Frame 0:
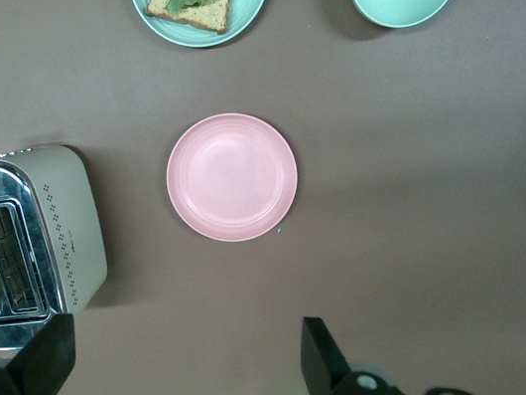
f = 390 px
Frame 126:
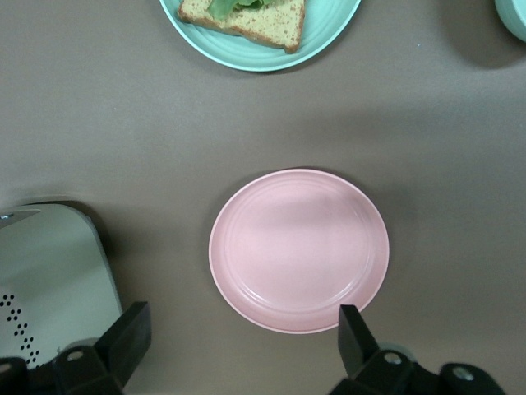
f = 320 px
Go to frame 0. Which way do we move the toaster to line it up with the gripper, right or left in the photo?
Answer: Right.
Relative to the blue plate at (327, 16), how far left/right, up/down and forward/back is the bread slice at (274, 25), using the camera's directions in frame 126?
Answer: Left: 5.0 cm, down: 1.3 cm, back: 0.9 cm.
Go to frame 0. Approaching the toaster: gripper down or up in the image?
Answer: Up.
